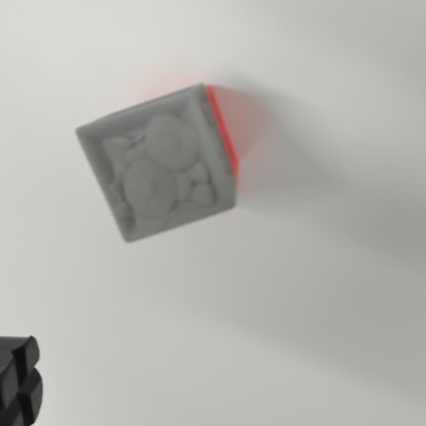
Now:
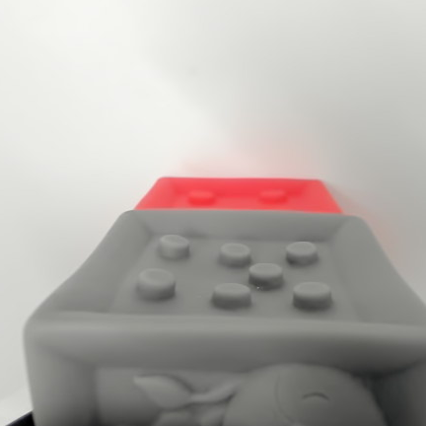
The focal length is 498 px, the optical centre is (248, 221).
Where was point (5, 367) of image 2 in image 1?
[91, 241]
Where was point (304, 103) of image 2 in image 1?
[184, 47]
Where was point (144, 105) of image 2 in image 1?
[108, 77]
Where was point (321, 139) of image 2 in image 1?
[201, 62]
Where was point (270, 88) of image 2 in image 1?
[165, 46]
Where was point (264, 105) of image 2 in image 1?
[166, 55]
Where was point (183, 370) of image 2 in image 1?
[127, 134]
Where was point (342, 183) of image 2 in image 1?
[220, 82]
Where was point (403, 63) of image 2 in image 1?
[224, 9]
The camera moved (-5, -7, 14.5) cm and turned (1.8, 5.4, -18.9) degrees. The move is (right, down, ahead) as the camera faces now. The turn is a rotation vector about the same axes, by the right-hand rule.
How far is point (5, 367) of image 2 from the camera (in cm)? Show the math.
In image 1: (91, 241)
Lens distortion: small
Without the rotation = (91, 241) rotated by (-1.8, -5.4, 18.9) degrees = (38, 196)
Parallax in y = 196 − 367 = -171 px
Pixels from centre = 196 − 221 = -25 px
Depth = (focal length × move down − pixels from centre × move ahead) ÷ parallax = (498 × (-7) − (-25) × 14.5) ÷ (-171) = (-3486 − (-362.5)) ÷ (-171) = -3123.5 ÷ (-171) = 18.3 cm
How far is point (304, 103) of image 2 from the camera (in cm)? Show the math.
In image 1: (184, 47)
Lens distortion: small
Without the rotation = (184, 47) rotated by (-1.8, -5.4, 18.9) degrees = (195, 43)
Parallax in x = 195 − 304 = -109 px
Pixels from centre = 195 − 248 = -53 px
Depth = (focal length × move right − pixels from centre × move ahead) ÷ parallax = (498 × (-5) − (-53) × 14.5) ÷ (-109) = (-2490 − (-768.5)) ÷ (-109) = -1721.5 ÷ (-109) = 15.8 cm
